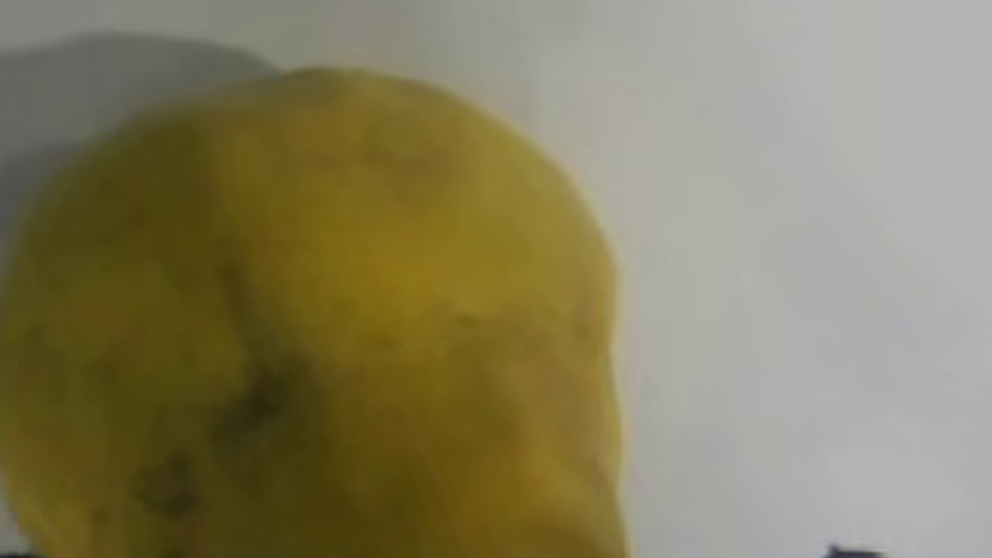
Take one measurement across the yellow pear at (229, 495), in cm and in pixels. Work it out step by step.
True span ~ 5.8 cm
Endpoints: (12, 509), (617, 471)
Span in pixels = sqrt((617 - 12)**2 + (509 - 471)**2) = 606 px
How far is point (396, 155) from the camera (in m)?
0.137
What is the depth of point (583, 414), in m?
0.131
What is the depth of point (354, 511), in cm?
11.5
